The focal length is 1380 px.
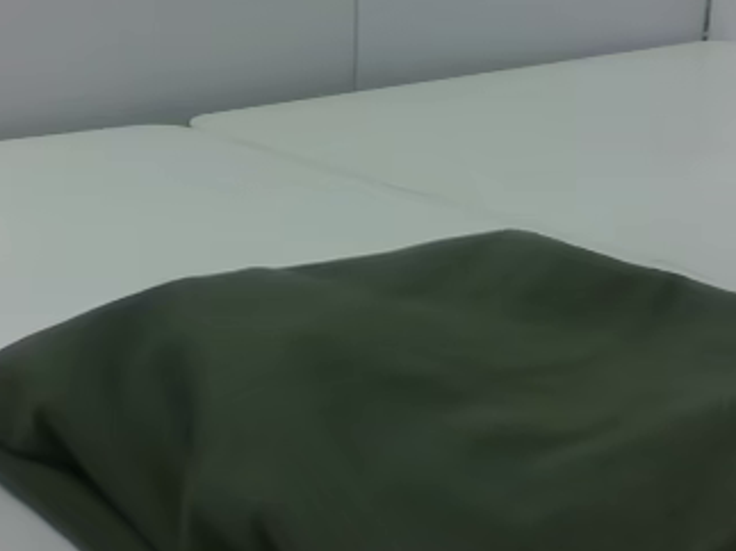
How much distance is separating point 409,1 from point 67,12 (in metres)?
0.292

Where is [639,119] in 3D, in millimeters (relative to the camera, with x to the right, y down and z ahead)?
(183, -106, 945)

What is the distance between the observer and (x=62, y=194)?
0.736m

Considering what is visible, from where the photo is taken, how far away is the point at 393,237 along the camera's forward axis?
65.9cm

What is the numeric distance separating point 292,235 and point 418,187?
117mm

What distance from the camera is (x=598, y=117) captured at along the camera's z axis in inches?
37.56

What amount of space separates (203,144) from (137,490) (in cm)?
50.9

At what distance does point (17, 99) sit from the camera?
891 mm

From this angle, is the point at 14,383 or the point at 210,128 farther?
the point at 210,128

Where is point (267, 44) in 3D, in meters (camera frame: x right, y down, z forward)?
(-0.073, -0.169, 1.002)

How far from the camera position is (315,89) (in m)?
1.040

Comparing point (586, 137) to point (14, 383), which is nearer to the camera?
point (14, 383)

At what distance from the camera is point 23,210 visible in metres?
0.703

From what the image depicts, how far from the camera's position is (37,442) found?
16.29 inches

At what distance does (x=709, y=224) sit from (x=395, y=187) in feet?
0.553

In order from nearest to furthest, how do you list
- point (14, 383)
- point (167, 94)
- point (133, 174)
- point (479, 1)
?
point (14, 383)
point (133, 174)
point (167, 94)
point (479, 1)

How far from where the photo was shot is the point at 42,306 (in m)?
0.558

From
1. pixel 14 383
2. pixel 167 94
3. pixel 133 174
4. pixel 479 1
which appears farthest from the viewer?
pixel 479 1

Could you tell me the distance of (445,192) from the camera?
0.750 m

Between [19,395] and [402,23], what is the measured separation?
70.3 cm

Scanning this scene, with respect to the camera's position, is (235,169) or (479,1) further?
(479,1)

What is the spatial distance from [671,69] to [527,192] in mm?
434

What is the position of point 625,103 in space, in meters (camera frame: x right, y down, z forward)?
(0.185, -0.124, 1.002)
